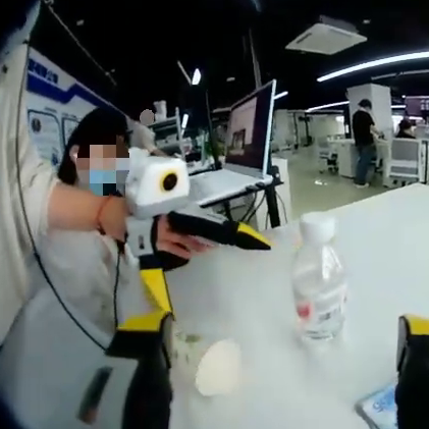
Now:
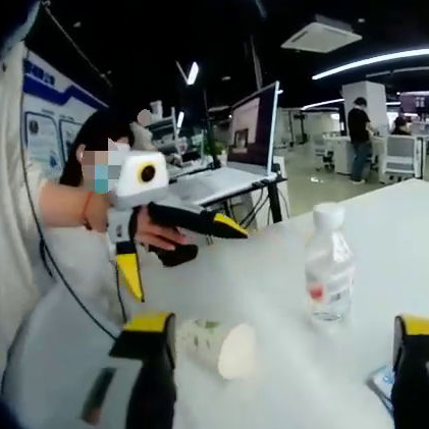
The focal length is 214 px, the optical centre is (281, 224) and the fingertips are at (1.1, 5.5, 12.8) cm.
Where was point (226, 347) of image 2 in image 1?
[205, 363]
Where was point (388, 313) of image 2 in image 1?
[385, 331]
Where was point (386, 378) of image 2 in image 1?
[377, 405]
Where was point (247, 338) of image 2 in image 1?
[229, 355]
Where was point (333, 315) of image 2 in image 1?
[323, 334]
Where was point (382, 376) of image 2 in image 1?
[372, 403]
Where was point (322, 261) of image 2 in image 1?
[310, 276]
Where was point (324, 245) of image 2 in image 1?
[313, 258]
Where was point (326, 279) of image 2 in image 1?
[314, 297]
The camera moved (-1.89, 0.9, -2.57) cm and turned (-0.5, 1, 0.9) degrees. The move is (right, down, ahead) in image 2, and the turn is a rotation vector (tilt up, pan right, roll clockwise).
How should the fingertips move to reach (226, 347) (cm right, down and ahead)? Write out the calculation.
In image 1: (205, 363)
Lens distortion: too large to triangulate
Depth: about 19.8 cm
Right of the camera: about -5.9 cm
Down from the camera: about 13.3 cm
From the fingertips = (right, down, depth) - fingertips = (-5.9, 13.3, 19.8) - (1.1, 5.5, 12.8) = (-7.0, 7.8, 7.0) cm
Between the fingers? no
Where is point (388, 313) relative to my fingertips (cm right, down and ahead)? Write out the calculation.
In image 1: (385, 331)
Lens distortion: too large to triangulate
Depth: about 27.6 cm
Right of the camera: about 16.3 cm
Down from the camera: about 13.5 cm
From the fingertips = (right, down, depth) - fingertips = (16.3, 13.5, 27.6) - (1.1, 5.5, 12.8) = (15.2, 8.0, 14.8) cm
Between the fingers? no
